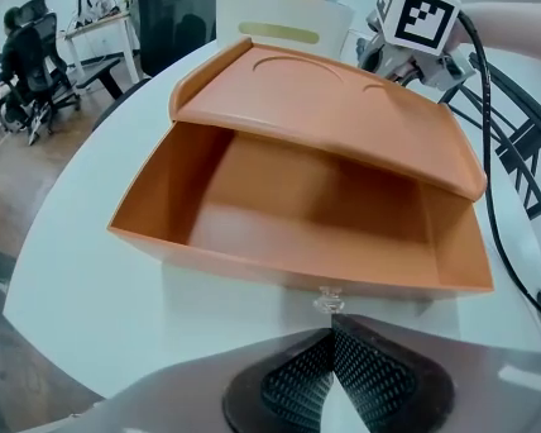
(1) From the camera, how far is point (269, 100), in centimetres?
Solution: 13.0
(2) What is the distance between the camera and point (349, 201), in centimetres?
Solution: 17.5
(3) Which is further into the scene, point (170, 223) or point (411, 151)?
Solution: point (170, 223)
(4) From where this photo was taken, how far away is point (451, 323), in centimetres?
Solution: 11.8
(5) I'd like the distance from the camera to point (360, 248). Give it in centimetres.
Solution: 15.3
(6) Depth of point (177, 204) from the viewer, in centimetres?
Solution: 16.2
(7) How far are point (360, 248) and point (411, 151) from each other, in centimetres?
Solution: 9.2
